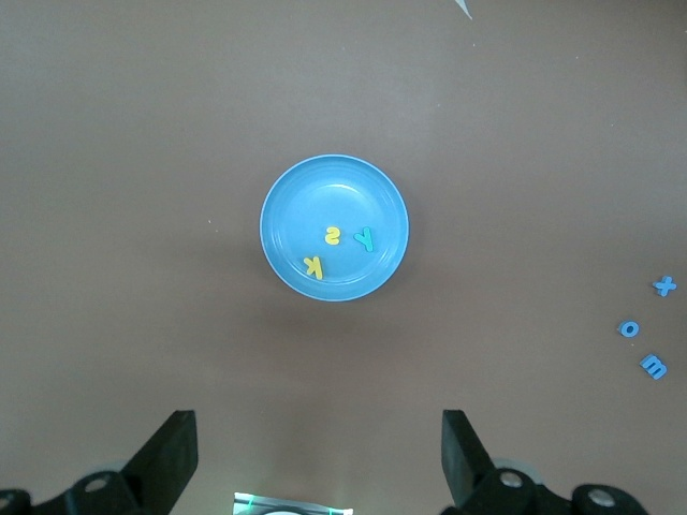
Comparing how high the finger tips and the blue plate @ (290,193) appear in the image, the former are lower.
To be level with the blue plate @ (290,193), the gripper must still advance 0.40 metres.
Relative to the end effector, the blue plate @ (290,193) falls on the left.
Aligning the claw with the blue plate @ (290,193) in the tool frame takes 0.07 metres to the left and 0.12 metres up.
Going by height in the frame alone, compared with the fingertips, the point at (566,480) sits lower.
